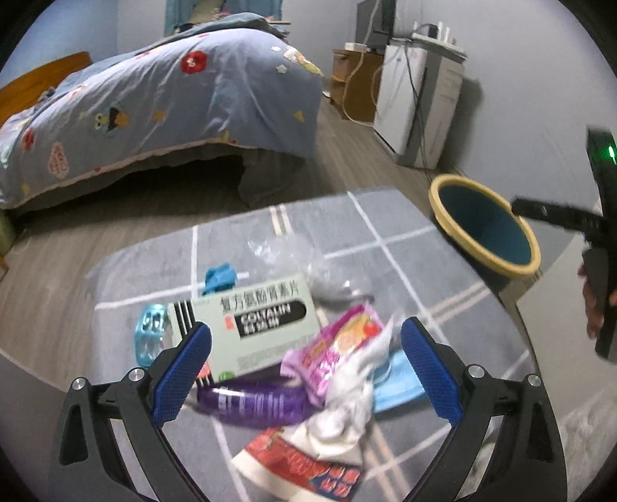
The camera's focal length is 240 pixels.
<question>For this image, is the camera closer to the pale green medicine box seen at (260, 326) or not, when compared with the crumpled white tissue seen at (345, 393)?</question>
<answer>no</answer>
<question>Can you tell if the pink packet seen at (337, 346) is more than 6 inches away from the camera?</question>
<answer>yes</answer>
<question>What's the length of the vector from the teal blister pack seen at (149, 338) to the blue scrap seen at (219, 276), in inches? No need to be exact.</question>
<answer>4</answer>
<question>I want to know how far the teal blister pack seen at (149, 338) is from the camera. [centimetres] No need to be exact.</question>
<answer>20</answer>
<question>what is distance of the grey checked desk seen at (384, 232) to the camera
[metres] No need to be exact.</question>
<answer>0.34</answer>
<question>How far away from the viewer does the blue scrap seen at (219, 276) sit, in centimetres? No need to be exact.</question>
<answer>22</answer>
